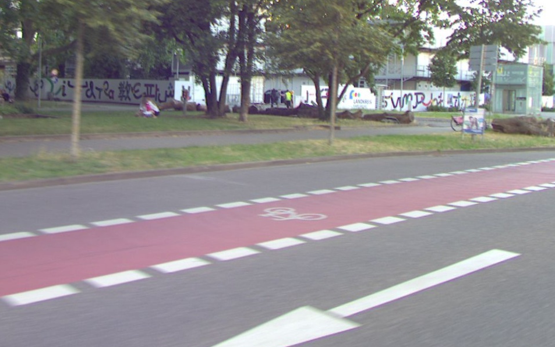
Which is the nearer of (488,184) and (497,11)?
(488,184)

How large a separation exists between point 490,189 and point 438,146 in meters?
8.39

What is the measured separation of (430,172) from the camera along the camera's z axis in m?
13.3

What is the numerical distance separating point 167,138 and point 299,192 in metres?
8.51

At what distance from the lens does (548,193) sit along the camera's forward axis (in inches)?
417

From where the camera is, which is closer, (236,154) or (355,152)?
(236,154)

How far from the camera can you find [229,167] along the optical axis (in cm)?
1284

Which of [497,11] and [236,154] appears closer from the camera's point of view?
[236,154]

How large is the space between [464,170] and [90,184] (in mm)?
8376

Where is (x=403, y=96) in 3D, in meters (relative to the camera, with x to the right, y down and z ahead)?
(11.89, -7.21, 58.37)

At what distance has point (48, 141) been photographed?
49.0ft

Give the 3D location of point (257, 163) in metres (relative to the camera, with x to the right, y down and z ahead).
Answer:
(-0.47, -0.23, 13.53)

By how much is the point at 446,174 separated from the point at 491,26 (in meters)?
13.7

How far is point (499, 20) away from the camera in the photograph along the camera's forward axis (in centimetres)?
2325

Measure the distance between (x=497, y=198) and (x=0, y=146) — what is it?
10.7 m

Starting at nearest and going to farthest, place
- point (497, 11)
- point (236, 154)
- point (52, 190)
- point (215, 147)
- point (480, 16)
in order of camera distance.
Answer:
point (52, 190), point (236, 154), point (215, 147), point (497, 11), point (480, 16)

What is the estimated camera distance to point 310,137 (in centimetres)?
2025

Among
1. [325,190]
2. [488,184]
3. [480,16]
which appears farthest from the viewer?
[480,16]

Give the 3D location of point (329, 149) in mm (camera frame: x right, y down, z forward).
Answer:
(1391, -643, 16656)

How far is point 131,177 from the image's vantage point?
1077cm

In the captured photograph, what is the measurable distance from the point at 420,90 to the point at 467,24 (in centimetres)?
3541

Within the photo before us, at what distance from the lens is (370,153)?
659 inches

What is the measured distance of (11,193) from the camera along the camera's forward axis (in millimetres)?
8491
